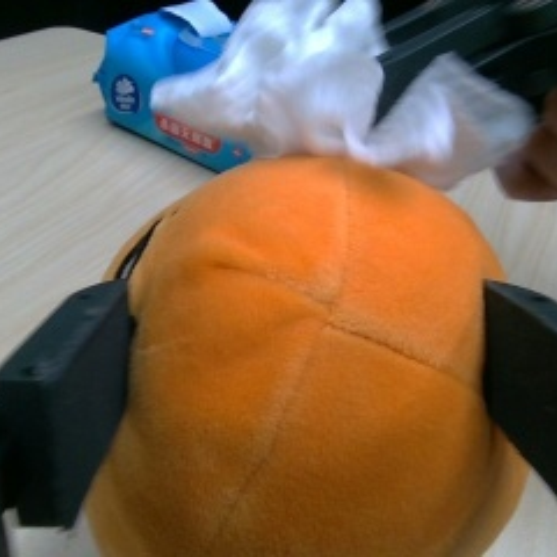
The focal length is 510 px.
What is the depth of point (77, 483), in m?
0.070
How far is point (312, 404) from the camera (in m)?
0.078
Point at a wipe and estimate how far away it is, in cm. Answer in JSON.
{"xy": [286, 93], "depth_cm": 10.9}
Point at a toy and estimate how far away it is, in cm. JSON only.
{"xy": [309, 444], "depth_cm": 7.8}
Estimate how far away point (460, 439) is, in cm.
8.4
